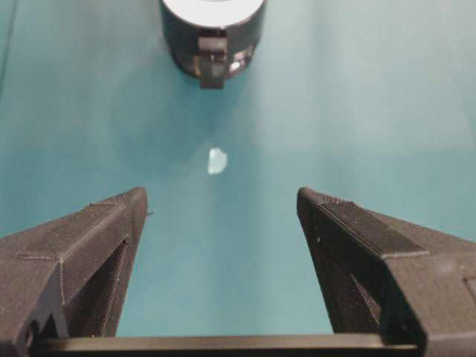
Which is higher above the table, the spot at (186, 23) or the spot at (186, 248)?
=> The spot at (186, 23).
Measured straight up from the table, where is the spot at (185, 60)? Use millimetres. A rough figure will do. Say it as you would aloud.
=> Nineteen millimetres.
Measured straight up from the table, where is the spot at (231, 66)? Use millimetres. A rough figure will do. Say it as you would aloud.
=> Twenty millimetres.
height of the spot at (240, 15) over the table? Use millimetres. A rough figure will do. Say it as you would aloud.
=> Sixty-six millimetres.
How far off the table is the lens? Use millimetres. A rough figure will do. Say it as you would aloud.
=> Two hundred ninety-seven millimetres.
